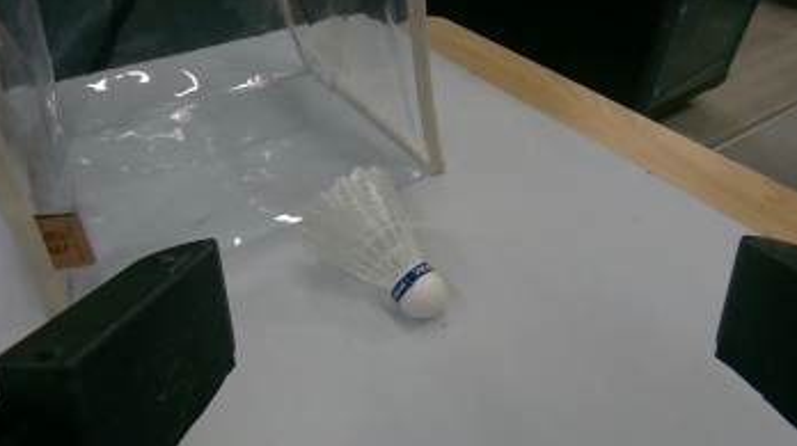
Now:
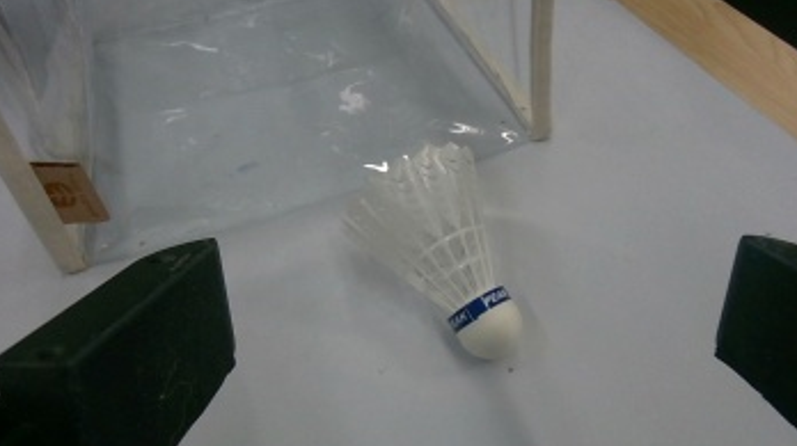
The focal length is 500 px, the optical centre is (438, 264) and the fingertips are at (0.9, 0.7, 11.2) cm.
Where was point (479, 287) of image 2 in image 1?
[411, 264]
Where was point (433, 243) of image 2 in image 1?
[373, 235]
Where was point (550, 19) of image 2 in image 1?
[430, 85]
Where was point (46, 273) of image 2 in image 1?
[31, 319]
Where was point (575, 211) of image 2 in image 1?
[473, 217]
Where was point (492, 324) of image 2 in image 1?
[423, 288]
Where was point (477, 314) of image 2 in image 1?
[412, 282]
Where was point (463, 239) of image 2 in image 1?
[394, 230]
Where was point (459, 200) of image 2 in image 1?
[386, 204]
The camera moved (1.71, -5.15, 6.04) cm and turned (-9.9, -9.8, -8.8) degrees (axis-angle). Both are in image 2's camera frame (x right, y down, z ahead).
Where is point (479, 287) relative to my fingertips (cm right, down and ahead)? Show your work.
Match in image 1: (411, 264)
Lens distortion: small
With the camera's turn undone = (411, 264) rotated by (9.9, 9.8, 8.8) degrees = (504, 179)
Disparity in y = 179 - 287 = -108 px
Pixels from centre = 179 - 264 = -85 px
Depth = (focal length * move down - pixels from centre * move ahead) / disparity = (500 * (-5.15) - (-85) * 6.04) / (-108) = (-2575 - (-513.4)) / (-108) = -2061.6 / (-108) = 19.1 cm
Right of the camera = (x - centre x) * depth / focal length = (479 - 438) * 19.1 / 500 = 1.6 cm
Down from the camera = (y - centre y) * depth / focal length = (287 - 264) * 19.1 / 500 = 0.9 cm
From the fingertips = (right, down, depth) - fingertips = (1.6, 0.9, 19.1) - (0.9, 0.7, 11.2) = (0.7, 0.2, 7.9) cm
Is that point where the fingertips would close? no
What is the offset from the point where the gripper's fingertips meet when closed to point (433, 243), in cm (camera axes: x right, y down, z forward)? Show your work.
Match in image 1: (373, 235)
Lens distortion: small
With the camera's turn undone = (373, 235) rotated by (9.9, 9.8, 8.8) degrees = (470, 144)
Disparity in y = 144 - 243 = -99 px
Pixels from centre = 144 - 264 = -120 px
Depth = (focal length * move down - pixels from centre * move ahead) / disparity = (500 * (-5.15) - (-120) * 6.04) / (-99) = (-2575 - (-724.8)) / (-99) = -1850.2 / (-99) = 18.7 cm
Right of the camera = (x - centre x) * depth / focal length = (433 - 438) * 18.7 / 500 = -0.2 cm
Down from the camera = (y - centre y) * depth / focal length = (243 - 264) * 18.7 / 500 = -0.8 cm
From the fingertips = (right, down, depth) - fingertips = (-0.2, -0.8, 18.7) - (0.9, 0.7, 11.2) = (-1.1, -1.5, 7.5) cm
Is that point where the fingertips would close? no
